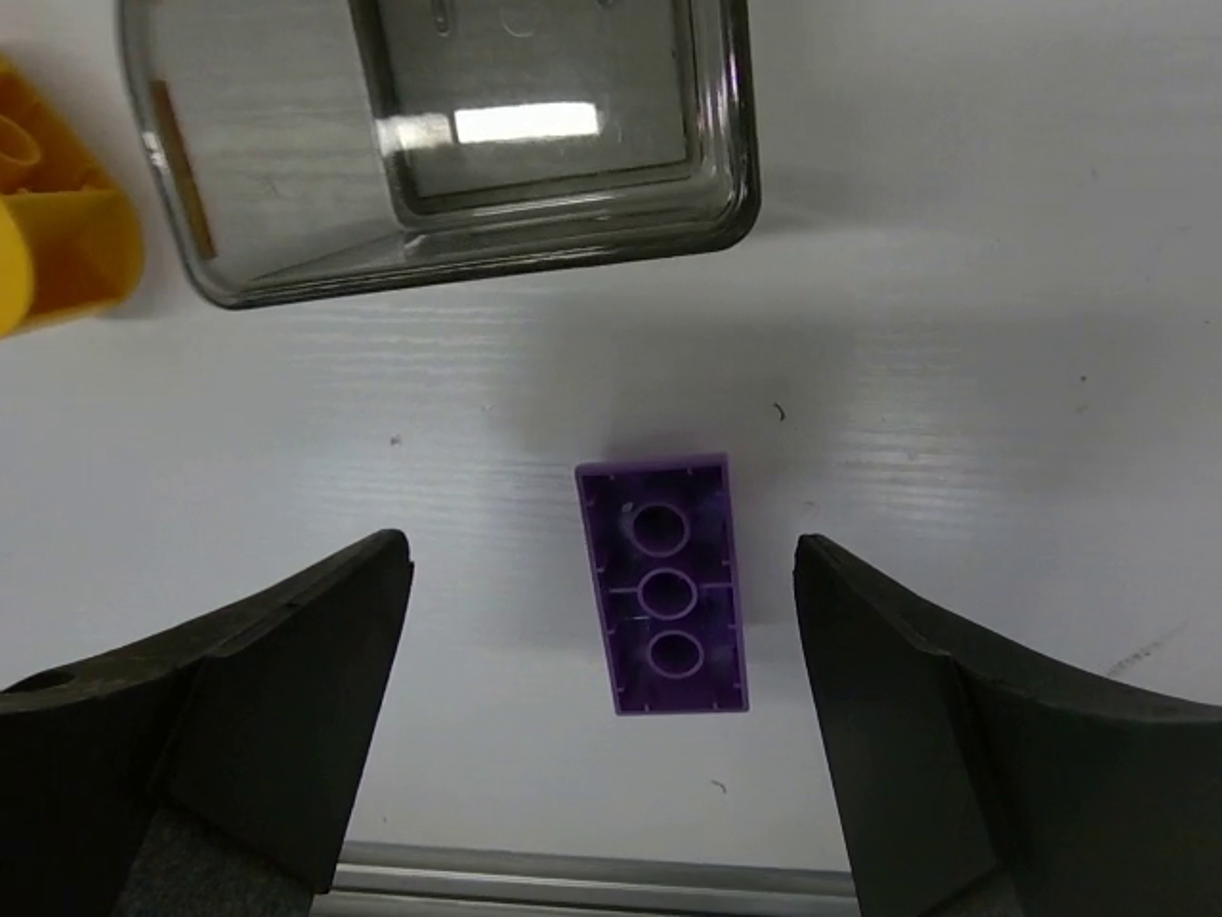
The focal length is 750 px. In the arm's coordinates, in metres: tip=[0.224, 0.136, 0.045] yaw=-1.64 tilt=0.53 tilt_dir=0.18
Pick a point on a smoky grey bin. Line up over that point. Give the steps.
Smoky grey bin: pixel (737, 153)
Where the gripper would land: (607, 527)
Gap right in the picture ≈ 0.024 m
Gap up in the picture ≈ 0.072 m
Picture right, in the arm's axes = (cos(yaw), sin(yaw)) = (cos(-1.64), sin(-1.64)) = (-0.069, -0.998)
Picture up, in the arm's axes = (-sin(yaw), cos(yaw)) = (0.998, -0.069)
Move = gap right × picture right + gap up × picture up = 0.024 × (-0.069, -0.998) + 0.072 × (0.998, -0.069) = (0.070, -0.029) m
New position = tip + move = (0.224, 0.136) + (0.070, -0.029) = (0.294, 0.107) m
Distance to move = √(0.070² + (-0.029)²) = 0.076 m
Lined up before moving (within 0.02 m)? 0.076 ≥ 0.02, so no
